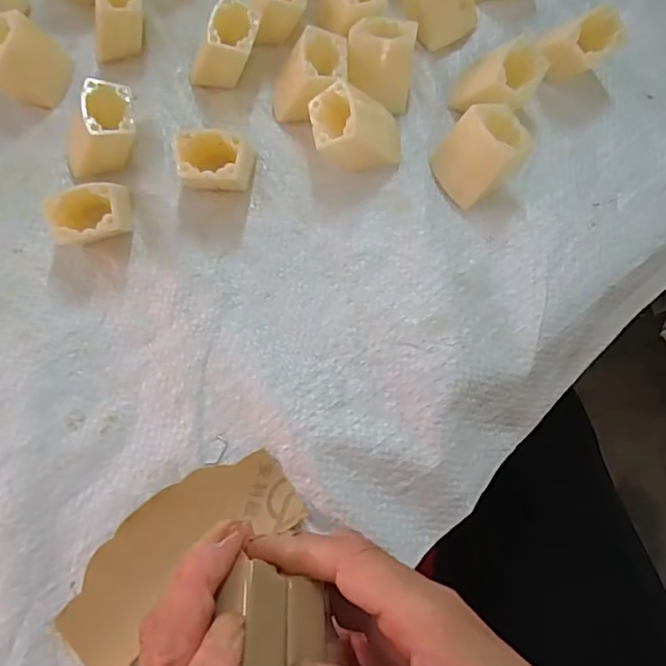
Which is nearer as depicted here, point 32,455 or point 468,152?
point 32,455

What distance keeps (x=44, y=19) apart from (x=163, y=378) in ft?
0.848

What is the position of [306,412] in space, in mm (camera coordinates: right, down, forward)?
(-13, 37, 271)

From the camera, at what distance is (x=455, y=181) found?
308 mm

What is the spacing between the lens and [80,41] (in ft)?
1.173

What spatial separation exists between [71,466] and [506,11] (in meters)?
0.362

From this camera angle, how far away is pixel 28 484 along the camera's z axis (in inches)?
10.27

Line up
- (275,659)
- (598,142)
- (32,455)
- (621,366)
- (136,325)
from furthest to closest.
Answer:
(621,366) > (598,142) > (136,325) > (32,455) > (275,659)

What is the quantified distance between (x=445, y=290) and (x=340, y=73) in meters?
0.129

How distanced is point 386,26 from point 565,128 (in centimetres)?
11.7

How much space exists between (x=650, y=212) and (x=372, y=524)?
0.221 meters

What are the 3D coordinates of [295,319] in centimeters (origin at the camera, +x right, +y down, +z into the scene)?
(-1.9, -0.7, 29.3)

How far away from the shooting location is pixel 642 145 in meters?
0.326

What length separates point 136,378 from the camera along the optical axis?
0.933ft

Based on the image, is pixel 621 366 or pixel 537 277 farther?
pixel 621 366

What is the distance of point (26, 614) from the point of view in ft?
0.805

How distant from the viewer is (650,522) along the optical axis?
0.933 m

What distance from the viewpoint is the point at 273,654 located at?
0.178 meters

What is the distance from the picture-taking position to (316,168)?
1.055ft

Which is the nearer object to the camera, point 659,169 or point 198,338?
point 198,338

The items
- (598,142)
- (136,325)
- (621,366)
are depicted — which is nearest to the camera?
(136,325)

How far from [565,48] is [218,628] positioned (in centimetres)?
32.1

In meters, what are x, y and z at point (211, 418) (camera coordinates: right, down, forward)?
(-0.058, 0.041, 0.275)
